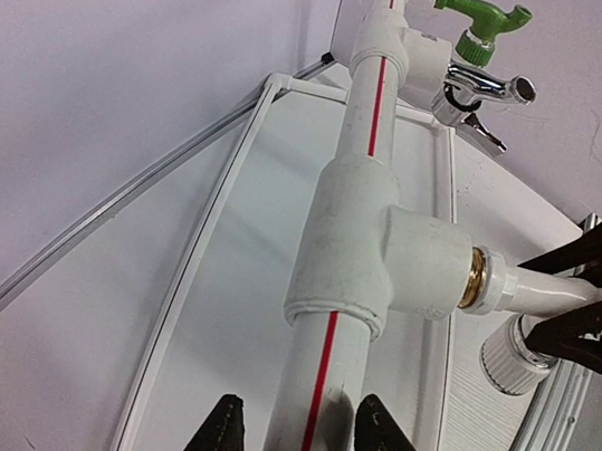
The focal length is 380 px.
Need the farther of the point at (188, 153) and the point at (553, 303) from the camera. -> the point at (188, 153)
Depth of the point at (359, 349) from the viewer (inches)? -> roughly 4.4 inches
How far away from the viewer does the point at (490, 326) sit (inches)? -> roughly 21.6 inches
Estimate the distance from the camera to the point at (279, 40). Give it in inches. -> roughly 28.5 inches
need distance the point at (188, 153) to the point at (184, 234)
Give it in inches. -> roughly 6.9 inches
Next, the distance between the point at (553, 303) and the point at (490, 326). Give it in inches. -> roughly 19.1 inches
